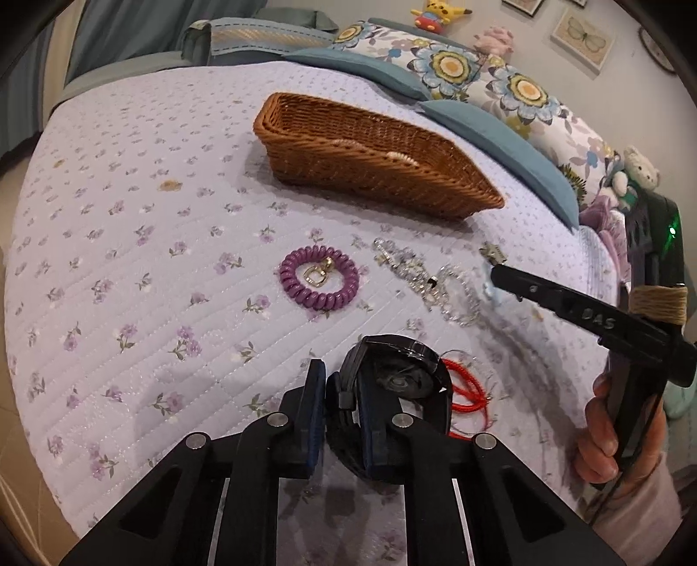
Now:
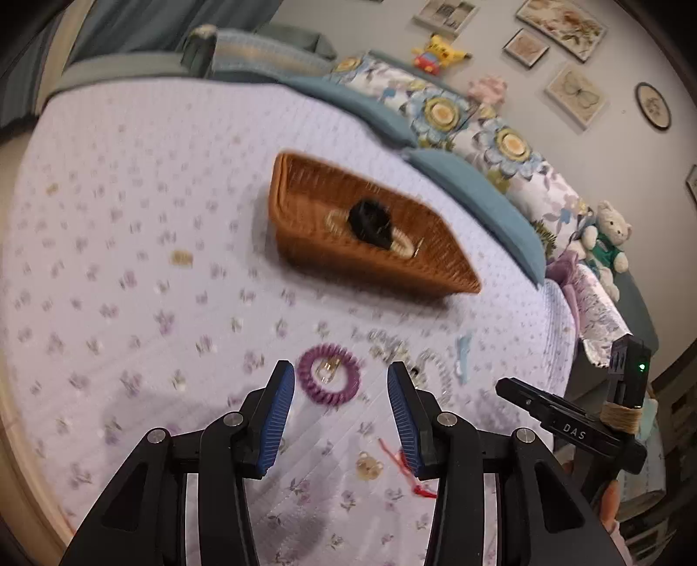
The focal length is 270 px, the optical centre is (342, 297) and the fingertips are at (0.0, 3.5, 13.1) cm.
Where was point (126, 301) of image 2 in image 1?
[111, 224]
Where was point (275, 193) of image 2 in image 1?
[262, 116]
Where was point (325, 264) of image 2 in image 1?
[323, 177]
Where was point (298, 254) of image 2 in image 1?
[290, 166]
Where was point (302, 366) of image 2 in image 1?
[285, 265]
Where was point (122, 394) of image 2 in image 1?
[90, 300]
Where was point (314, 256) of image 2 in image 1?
[308, 164]
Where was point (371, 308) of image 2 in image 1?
[378, 222]
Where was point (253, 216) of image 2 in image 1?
[249, 151]
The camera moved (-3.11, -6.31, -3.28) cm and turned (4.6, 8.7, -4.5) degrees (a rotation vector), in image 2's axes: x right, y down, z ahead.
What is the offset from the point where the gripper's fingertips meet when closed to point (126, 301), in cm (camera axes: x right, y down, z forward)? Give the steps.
Same point in image 1: (111, 224)
Lens distortion: too large to triangulate
Estimated depth ≈ 15.3 cm
Right of the camera ≈ -16.2 cm
Down from the camera ≈ 0.3 cm
Offset = (right, down, depth) − fingertips = (-16.2, 0.3, 15.3) − (0.0, 3.5, 13.1) = (-16.2, -3.2, 2.2) cm
Between the fingers? no
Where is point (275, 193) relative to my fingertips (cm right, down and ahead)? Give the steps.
Same point in image 1: (262, 116)
Lens distortion: too large to triangulate
Estimated depth ≈ 23.7 cm
Right of the camera ≈ -6.4 cm
Down from the camera ≈ -9.9 cm
Offset = (right, down, depth) − fingertips = (-6.4, -9.9, 23.7) − (0.0, 3.5, 13.1) = (-6.4, -13.4, 10.6) cm
Between the fingers? no
